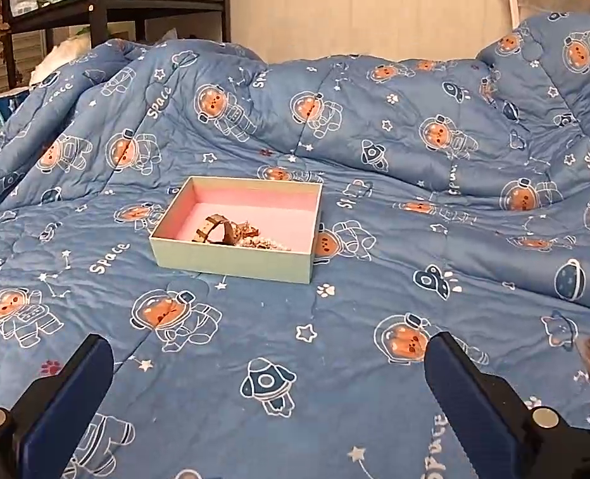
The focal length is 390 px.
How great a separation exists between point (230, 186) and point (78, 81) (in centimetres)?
45.2

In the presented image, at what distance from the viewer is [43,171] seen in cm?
60.0

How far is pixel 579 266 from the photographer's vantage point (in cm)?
38.6

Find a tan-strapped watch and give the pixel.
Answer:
[218,230]

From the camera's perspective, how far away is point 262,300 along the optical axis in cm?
42.7

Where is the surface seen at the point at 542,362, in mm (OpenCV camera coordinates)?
(255, 127, 326)

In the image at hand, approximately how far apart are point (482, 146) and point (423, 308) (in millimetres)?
430

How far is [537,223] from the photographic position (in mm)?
523

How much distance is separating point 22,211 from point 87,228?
0.585 feet

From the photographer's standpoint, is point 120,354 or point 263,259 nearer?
point 120,354

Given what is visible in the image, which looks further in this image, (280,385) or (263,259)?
(263,259)

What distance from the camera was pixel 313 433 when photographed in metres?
0.276

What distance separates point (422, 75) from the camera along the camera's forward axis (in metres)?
0.736

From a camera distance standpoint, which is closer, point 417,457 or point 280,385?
point 417,457

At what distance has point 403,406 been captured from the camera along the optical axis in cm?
30.1

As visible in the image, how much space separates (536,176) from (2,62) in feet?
5.471

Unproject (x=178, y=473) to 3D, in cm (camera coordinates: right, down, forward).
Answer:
(-8.0, 16.9, 23.4)

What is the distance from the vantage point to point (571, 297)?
0.389 metres
